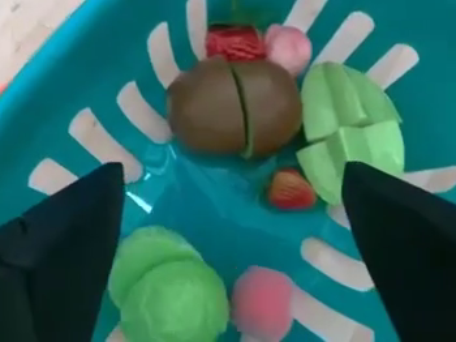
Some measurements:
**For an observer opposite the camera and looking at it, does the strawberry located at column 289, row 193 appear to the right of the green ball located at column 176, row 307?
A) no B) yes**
A)

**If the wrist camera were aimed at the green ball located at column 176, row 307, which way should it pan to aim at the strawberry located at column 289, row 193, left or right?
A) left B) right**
B)

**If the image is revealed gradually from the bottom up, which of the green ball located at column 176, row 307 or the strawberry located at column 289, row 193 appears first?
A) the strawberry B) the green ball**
B)

